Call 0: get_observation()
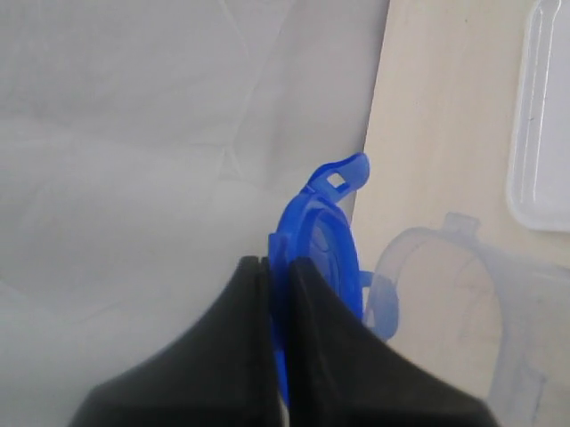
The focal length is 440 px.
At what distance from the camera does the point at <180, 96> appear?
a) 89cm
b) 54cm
b)
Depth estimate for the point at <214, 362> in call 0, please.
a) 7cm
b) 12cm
a)
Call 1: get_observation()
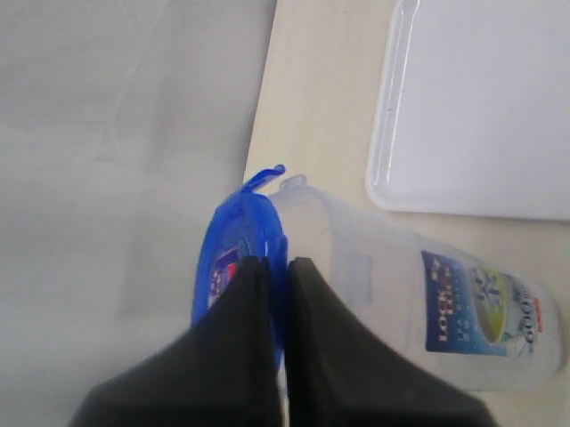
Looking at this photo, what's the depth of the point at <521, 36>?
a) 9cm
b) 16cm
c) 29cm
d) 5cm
c)
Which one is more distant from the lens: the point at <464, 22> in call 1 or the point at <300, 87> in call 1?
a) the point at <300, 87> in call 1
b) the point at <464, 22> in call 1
a)
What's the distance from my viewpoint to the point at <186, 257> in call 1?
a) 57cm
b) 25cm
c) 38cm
a)
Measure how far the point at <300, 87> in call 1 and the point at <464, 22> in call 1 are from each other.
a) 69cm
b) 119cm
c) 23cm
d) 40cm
c)
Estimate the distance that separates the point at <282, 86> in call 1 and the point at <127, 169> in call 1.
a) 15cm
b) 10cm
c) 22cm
c)
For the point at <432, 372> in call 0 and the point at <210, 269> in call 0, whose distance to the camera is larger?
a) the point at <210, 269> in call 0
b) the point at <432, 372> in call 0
a)
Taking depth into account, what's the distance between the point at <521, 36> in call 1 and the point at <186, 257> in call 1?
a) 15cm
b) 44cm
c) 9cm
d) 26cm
b)
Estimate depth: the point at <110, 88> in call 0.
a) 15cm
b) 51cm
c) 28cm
b)
